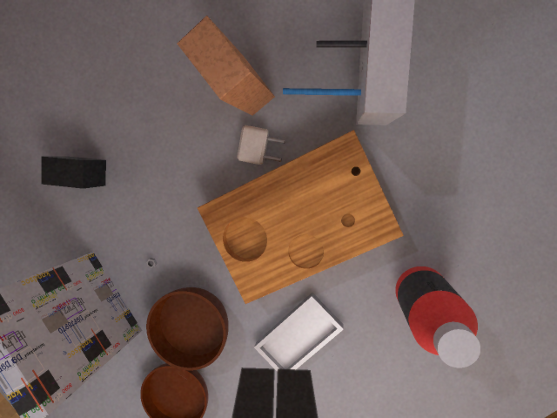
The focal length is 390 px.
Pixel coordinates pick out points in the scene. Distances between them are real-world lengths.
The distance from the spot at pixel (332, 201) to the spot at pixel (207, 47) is 177 mm.
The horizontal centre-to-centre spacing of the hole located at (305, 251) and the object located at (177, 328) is 161 mm.
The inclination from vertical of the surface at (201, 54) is 90 deg.
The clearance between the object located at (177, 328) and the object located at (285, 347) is 31 mm.
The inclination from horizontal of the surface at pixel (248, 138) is 0 deg.
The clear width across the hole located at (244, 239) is 46 mm.
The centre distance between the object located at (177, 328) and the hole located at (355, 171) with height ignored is 249 mm.
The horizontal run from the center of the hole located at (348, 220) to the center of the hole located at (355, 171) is 48 mm.
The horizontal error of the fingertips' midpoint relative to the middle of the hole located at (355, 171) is 74 mm.
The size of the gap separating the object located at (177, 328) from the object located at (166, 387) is 7 mm.
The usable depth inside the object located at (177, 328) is 22 mm.
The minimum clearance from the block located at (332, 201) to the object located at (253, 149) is 5 mm.
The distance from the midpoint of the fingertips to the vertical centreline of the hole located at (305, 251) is 19 mm.
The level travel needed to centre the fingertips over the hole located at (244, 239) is 71 mm.
